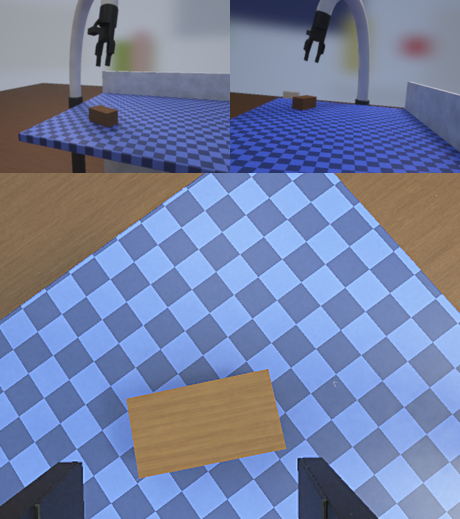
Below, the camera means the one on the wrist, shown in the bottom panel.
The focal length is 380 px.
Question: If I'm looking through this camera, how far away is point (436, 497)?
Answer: I'd say 0.328 m.

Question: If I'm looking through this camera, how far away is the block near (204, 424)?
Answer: I'd say 0.289 m.

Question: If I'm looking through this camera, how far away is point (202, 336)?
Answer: I'd say 0.354 m.

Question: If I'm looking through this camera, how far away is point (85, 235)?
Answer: I'd say 1.092 m.

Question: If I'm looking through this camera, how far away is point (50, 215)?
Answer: I'd say 1.105 m.

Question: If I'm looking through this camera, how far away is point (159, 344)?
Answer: I'd say 0.355 m.

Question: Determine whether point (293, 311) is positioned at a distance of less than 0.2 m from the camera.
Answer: no

